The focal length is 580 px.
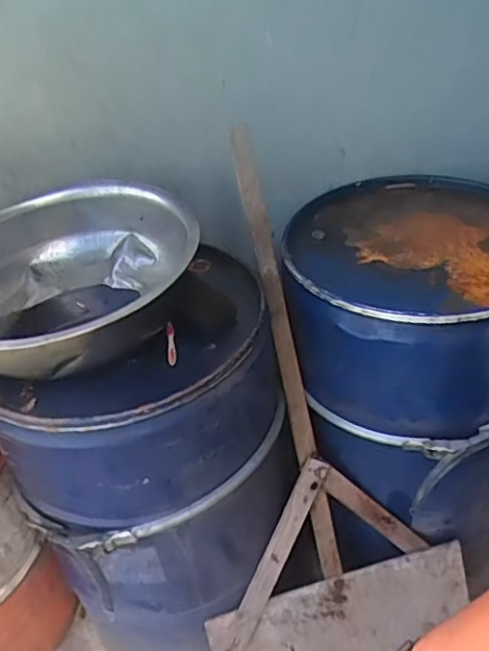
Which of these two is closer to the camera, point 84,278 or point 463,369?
point 463,369

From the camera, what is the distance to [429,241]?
1.145 metres

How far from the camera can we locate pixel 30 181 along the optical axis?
4.197 feet

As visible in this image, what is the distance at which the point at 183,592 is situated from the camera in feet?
3.879

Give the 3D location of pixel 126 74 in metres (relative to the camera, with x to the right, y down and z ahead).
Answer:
(-0.247, -0.527, 1.246)

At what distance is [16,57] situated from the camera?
47.06 inches

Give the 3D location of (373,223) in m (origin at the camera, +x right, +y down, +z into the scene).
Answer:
(0.283, -0.224, 1.283)

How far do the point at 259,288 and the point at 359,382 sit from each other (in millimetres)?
266

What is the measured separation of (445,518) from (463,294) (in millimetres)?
578

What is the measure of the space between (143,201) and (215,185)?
1.190ft

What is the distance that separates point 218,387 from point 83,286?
45.1 centimetres

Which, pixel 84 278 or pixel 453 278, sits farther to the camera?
pixel 84 278

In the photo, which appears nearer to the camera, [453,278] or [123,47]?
[453,278]

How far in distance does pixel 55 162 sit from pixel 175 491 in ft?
2.477

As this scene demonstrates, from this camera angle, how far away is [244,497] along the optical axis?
3.749ft

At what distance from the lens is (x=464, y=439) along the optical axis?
1111 mm

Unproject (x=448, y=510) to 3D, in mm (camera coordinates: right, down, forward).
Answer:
(457, 415, 1293)

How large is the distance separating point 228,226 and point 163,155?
262mm

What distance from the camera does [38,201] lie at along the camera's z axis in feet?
3.869

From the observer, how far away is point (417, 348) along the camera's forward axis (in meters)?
1.001

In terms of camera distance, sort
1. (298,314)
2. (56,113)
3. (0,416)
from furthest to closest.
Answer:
(56,113), (298,314), (0,416)

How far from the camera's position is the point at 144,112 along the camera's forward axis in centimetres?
134.8

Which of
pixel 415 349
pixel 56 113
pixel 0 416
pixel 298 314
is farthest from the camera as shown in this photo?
pixel 56 113
